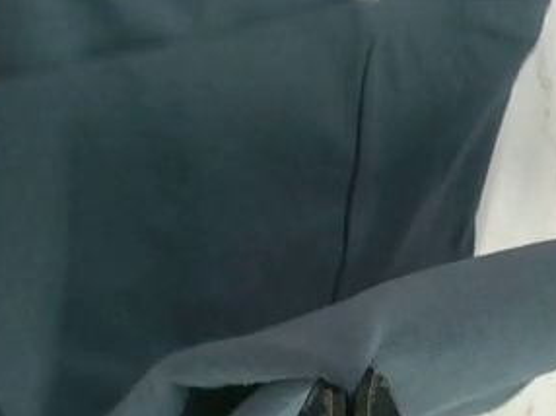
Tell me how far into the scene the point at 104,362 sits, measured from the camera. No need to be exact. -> Around 27 cm.
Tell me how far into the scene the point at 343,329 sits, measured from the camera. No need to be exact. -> Around 16 cm.
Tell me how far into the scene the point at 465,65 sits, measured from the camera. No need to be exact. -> Around 37 cm.
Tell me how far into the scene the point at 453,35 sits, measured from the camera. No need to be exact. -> Around 37 cm.
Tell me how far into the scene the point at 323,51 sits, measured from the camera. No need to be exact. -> Around 32 cm.
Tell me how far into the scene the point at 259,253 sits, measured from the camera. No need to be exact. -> Around 32 cm.
